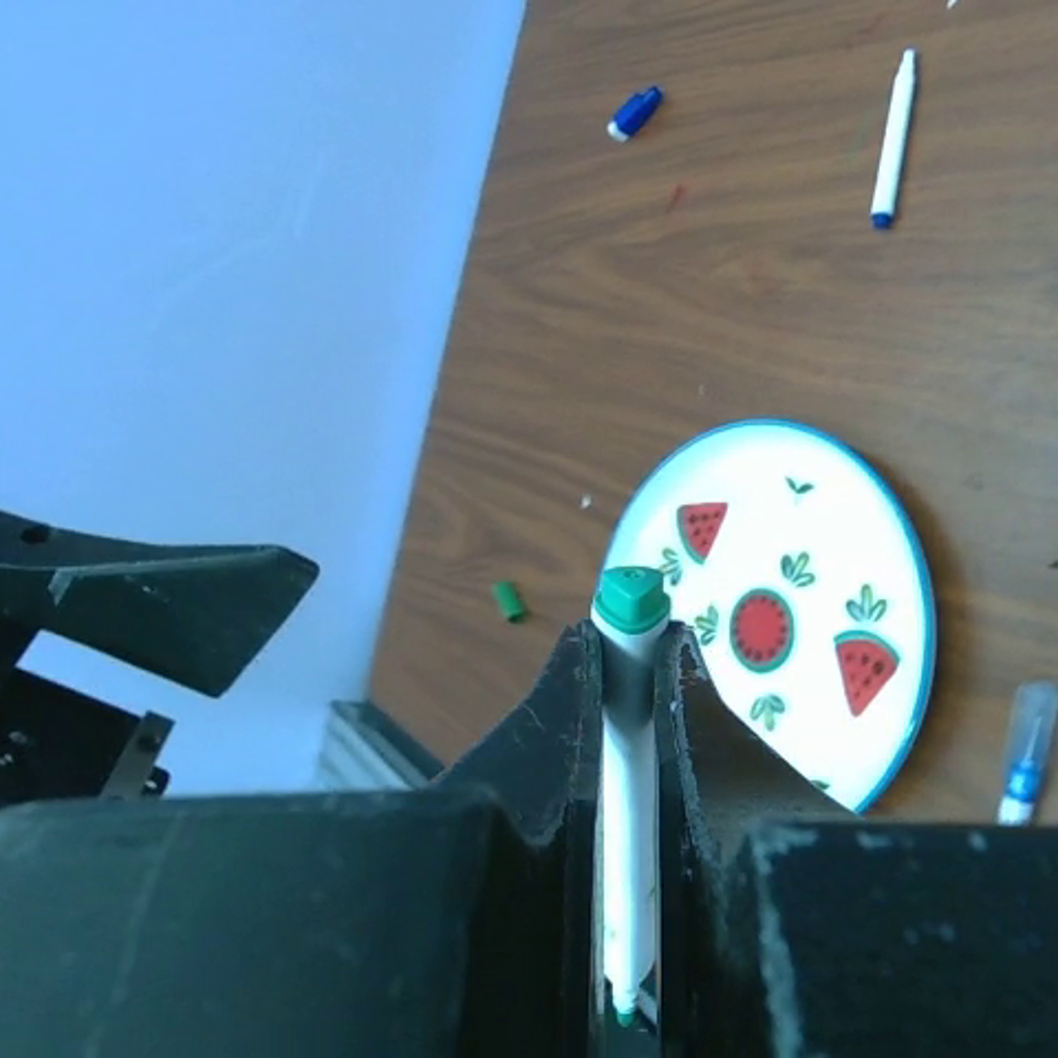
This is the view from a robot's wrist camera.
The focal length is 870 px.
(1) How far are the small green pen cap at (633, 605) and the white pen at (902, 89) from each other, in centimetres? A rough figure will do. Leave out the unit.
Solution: 37
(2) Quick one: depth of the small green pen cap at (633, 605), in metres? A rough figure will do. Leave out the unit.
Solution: 0.14
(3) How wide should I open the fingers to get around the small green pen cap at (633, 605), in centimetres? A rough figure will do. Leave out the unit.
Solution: 1
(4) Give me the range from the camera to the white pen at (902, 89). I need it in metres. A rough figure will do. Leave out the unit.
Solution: 0.40
